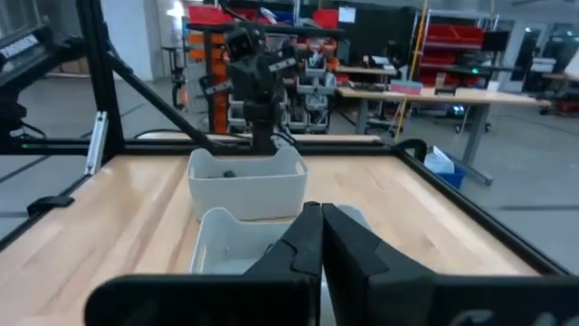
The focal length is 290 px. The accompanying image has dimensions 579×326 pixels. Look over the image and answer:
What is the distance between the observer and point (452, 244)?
1.479ft

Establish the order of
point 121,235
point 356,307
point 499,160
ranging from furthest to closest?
point 499,160 > point 121,235 > point 356,307

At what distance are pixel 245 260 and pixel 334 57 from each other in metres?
2.10

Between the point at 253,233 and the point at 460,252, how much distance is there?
309mm

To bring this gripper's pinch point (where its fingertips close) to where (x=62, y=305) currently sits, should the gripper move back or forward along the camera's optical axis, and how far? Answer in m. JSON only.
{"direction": "forward", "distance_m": 0.209}

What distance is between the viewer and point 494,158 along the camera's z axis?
3299 millimetres

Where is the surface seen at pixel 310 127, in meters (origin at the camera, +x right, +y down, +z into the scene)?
(0.159, -0.296, 2.345)

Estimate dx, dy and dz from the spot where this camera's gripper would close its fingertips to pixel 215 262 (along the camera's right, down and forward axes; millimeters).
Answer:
(-107, 107, 264)

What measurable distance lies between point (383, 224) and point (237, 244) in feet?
0.83

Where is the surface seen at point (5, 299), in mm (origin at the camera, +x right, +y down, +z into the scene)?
(-317, 150, 323)

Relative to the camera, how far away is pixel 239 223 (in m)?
0.37

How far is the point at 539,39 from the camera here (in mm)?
4383

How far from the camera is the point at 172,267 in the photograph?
1.249 ft

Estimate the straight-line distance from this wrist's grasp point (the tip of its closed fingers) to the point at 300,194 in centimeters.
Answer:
38.4

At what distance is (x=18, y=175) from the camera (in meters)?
2.42

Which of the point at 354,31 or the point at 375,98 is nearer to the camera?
the point at 375,98

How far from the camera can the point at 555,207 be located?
7.562 ft

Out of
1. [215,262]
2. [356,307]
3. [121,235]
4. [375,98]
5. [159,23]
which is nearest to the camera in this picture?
[356,307]

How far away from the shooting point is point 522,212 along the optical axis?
223.2cm

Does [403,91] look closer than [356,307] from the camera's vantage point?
No

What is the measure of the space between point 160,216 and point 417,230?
42.9 cm

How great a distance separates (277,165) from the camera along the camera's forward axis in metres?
0.59

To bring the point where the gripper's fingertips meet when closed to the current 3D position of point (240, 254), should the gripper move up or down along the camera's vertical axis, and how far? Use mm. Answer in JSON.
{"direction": "down", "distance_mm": 103}

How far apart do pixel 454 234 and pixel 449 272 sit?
0.337 feet

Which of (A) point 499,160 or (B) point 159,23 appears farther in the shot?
(B) point 159,23

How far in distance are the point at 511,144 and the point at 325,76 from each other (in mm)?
3079

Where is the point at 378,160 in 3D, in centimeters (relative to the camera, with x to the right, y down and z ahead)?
(23.1, -0.9, 77.0)
